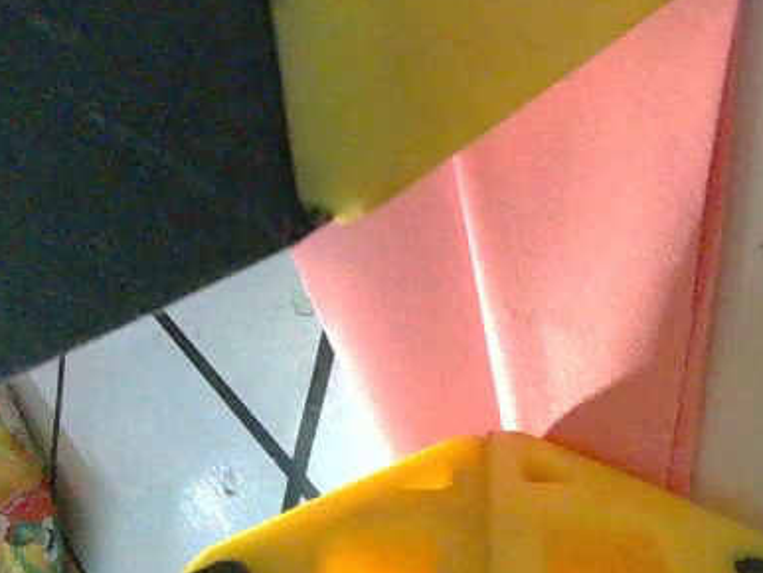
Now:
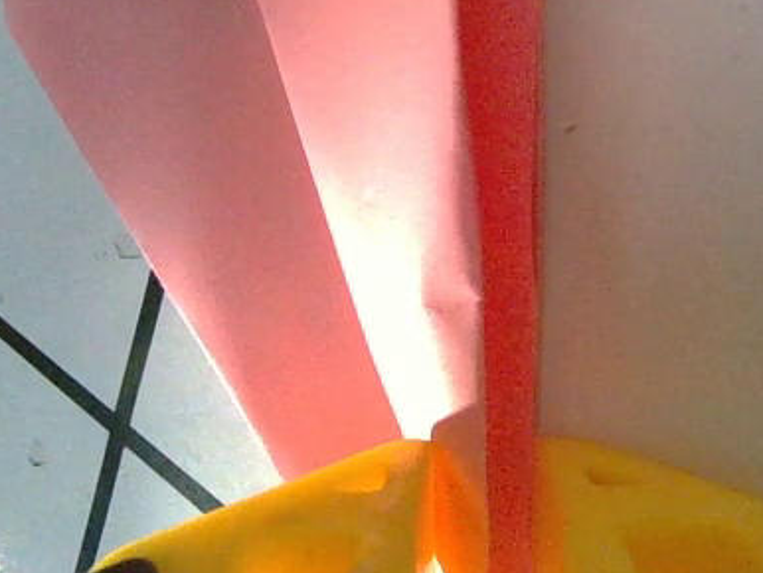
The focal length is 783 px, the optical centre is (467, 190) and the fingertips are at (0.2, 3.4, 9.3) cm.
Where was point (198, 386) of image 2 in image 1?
[361, 439]
